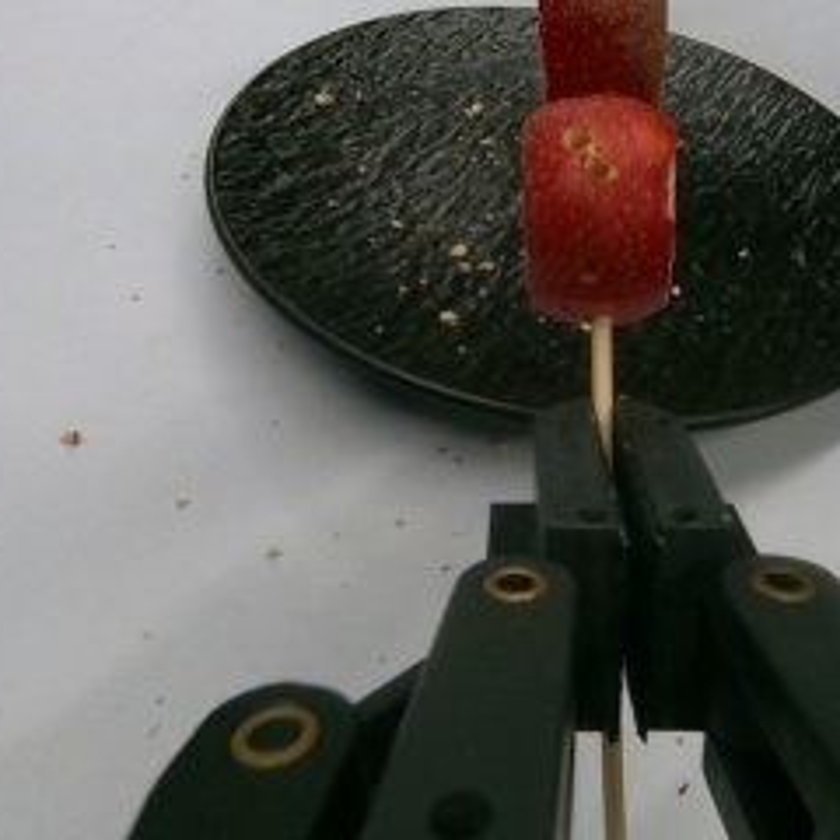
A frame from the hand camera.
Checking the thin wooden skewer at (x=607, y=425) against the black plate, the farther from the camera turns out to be the black plate.
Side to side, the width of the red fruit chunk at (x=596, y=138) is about 2 centimetres.
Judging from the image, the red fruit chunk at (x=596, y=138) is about 3 centimetres long.
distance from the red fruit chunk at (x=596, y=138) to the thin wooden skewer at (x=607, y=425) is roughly 4 centimetres
